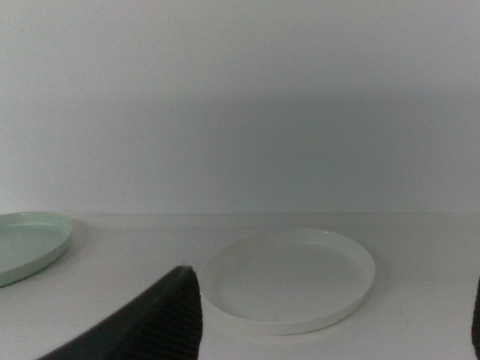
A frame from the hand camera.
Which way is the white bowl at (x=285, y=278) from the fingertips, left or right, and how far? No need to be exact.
Maybe 0.04 m left.
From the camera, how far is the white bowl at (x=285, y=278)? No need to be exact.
About 0.50 m from the camera.
